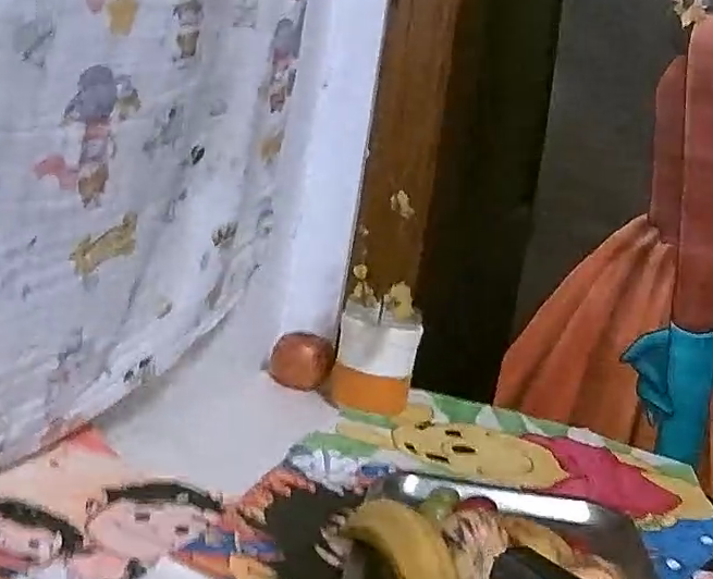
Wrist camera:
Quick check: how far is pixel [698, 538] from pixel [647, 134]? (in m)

Roughly 0.610 m in a straight line.

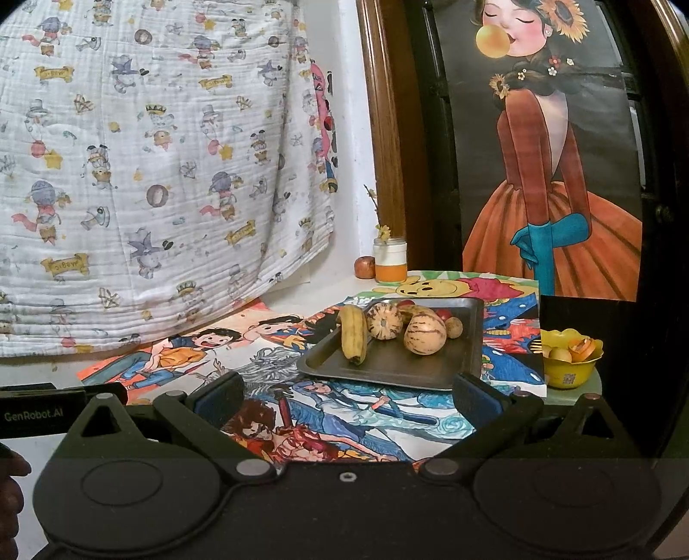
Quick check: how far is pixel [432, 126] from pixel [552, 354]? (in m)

Roughly 0.777 m in a straight line.

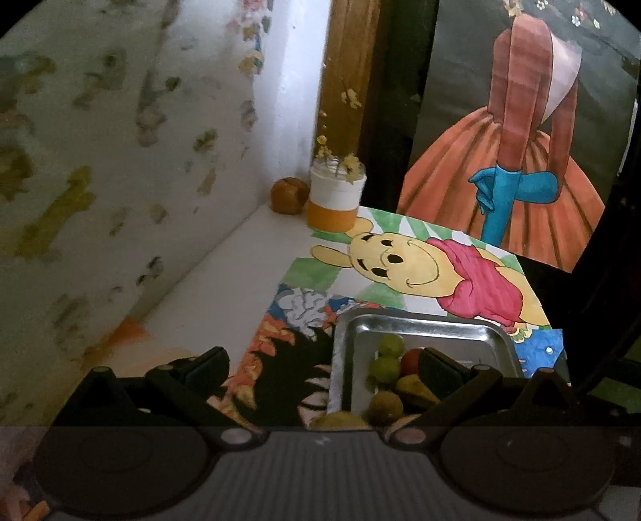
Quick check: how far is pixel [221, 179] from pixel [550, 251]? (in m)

Roughly 0.856 m in a straight line.

